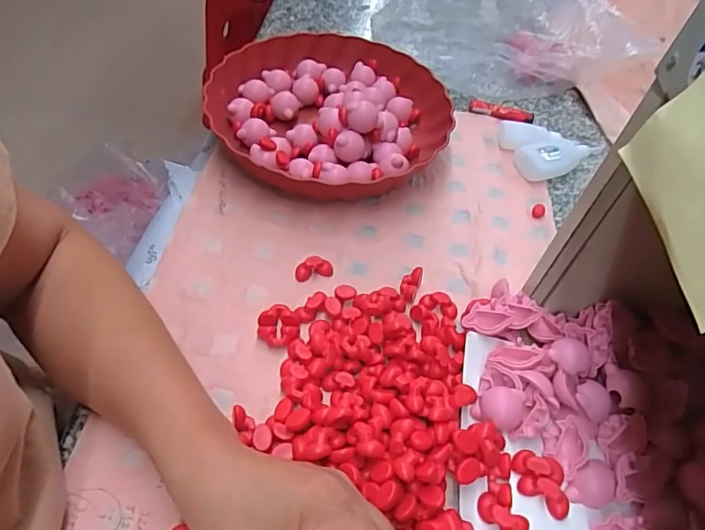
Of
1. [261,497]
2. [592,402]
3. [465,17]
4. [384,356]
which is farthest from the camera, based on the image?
[465,17]

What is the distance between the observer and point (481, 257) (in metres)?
0.447

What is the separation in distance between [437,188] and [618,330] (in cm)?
21.7

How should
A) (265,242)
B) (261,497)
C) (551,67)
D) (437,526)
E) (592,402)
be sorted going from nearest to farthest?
(261,497)
(437,526)
(592,402)
(265,242)
(551,67)

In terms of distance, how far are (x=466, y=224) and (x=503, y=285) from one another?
0.092 meters

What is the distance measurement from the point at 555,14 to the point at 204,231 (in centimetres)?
49.2

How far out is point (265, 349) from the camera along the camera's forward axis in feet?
1.234

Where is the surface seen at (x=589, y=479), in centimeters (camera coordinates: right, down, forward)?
(15.1, 13.6, 31.5)

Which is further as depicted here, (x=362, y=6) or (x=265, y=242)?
(x=362, y=6)

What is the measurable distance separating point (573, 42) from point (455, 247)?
310 millimetres

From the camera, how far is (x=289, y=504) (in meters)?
0.238

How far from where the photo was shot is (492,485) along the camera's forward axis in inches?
12.35

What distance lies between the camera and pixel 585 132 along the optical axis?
1.911ft

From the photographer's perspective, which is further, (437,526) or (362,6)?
(362,6)

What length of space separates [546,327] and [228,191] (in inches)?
12.07

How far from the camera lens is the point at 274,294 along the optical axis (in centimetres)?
40.8

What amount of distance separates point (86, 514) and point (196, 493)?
99mm

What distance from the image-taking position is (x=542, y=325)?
38.1cm

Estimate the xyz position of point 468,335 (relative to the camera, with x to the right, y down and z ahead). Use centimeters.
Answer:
(8.6, 5.3, 37.0)

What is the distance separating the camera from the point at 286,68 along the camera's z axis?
567 mm

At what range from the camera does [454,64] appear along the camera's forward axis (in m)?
0.589

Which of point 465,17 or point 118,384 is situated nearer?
point 118,384

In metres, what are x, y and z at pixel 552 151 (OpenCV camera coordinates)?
(0.207, -0.118, 0.514)
